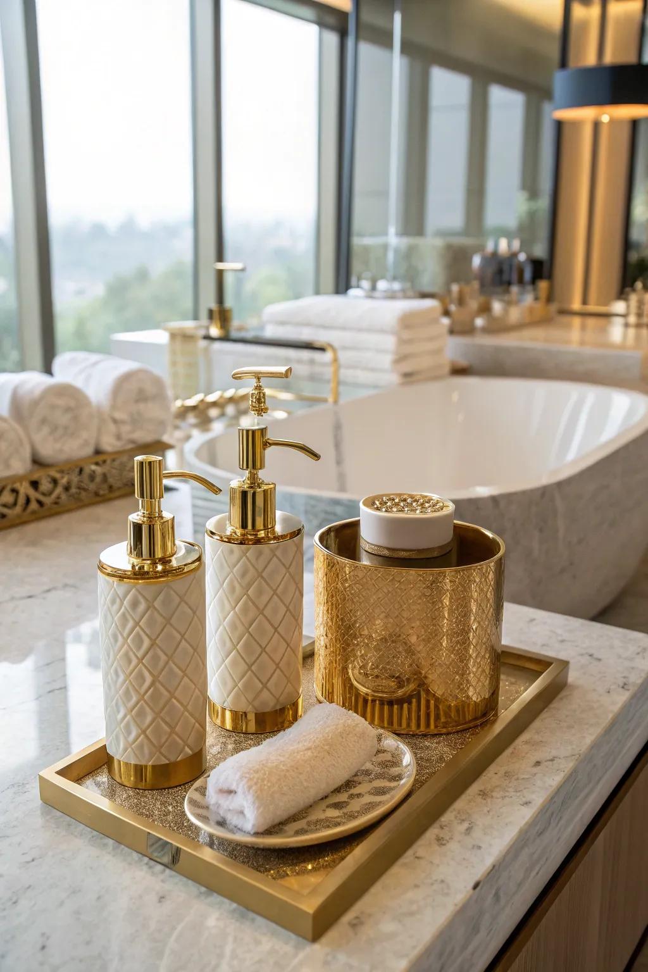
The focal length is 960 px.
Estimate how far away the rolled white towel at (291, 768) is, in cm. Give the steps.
Edge pixels: (216, 813), (367, 723)
True size ~ 10.7 cm
Size in pixels = sqrt((367 - 216)**2 + (813 - 723)**2) = 176 px
Depth = focal length * true size / size in pixels = 960 * 10.7 / 176 = 58.4 cm
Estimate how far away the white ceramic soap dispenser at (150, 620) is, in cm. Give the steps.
Edge pixels: (161, 457), (142, 788)
True size ~ 20.9 cm
Size in pixels = sqrt((161 - 142)**2 + (788 - 457)**2) = 332 px
Depth = focal length * true size / size in pixels = 960 * 20.9 / 332 = 60.4 cm
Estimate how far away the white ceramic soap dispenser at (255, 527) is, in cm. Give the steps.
Edge pixels: (274, 367), (248, 733)
True size ~ 25.5 cm
Size in pixels = sqrt((274 - 248)**2 + (733 - 367)**2) = 367 px
Depth = focal length * true size / size in pixels = 960 * 25.5 / 367 = 66.7 cm
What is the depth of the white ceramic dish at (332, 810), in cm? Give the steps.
Edge pixels: (188, 820), (415, 759)
True size ~ 14.4 cm
Size in pixels = sqrt((415 - 188)**2 + (820 - 759)**2) = 235 px
Depth = focal length * true size / size in pixels = 960 * 14.4 / 235 = 58.8 cm
